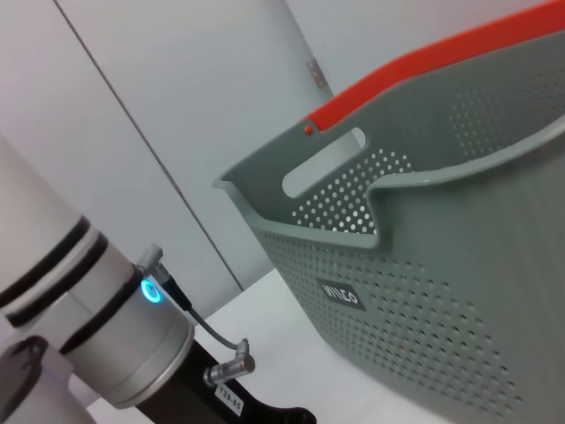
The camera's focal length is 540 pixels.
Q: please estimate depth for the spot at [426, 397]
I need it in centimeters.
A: 36.3 cm
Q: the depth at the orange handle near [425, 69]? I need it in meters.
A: 0.546 m
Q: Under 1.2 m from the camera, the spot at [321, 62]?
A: yes
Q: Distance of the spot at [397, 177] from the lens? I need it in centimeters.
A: 23.7 cm
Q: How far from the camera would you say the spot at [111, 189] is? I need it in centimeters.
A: 71.8 cm
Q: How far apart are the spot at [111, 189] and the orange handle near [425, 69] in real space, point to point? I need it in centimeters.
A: 42.3 cm
